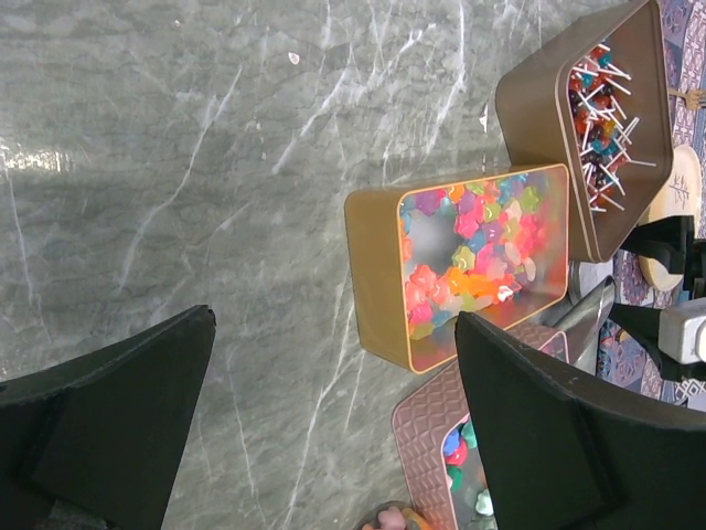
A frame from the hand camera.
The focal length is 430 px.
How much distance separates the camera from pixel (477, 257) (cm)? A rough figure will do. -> 35cm
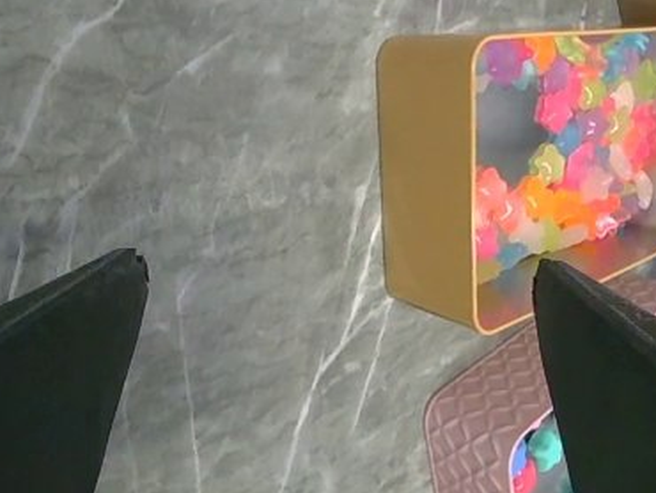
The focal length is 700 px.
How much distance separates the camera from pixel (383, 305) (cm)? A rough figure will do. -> 30cm
